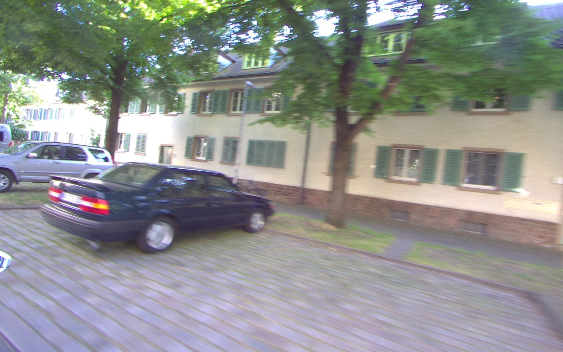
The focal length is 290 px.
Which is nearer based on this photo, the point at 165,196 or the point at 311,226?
the point at 165,196

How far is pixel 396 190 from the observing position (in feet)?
40.2

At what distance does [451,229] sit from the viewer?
11133 millimetres

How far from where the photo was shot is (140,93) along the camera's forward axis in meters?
15.1

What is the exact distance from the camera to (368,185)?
12823 millimetres

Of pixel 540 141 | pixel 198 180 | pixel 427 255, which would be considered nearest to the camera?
pixel 198 180

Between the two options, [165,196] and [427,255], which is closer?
[165,196]

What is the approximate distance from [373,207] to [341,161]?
519 cm

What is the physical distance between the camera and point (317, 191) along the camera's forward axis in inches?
551

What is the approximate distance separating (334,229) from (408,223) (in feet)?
17.6

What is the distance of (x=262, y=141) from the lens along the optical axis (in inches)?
624

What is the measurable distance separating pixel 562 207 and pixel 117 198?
12895mm

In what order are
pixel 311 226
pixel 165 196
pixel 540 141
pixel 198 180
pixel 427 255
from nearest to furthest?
pixel 165 196 → pixel 198 180 → pixel 427 255 → pixel 311 226 → pixel 540 141

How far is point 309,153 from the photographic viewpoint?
564 inches

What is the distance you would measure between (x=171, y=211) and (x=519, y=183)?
1152 centimetres

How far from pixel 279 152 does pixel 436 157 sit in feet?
23.9

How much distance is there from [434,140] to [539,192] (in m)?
3.78

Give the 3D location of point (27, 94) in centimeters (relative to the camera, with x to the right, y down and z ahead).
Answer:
(-1964, -663, 2225)

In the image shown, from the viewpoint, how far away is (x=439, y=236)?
942 cm

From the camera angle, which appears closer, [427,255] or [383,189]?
[427,255]

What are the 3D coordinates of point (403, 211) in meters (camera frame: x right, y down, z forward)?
(5.03, 1.09, 12.05)

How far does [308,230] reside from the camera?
7.80m

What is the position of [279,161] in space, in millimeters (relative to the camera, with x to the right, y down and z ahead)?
(-145, -1131, 15047)
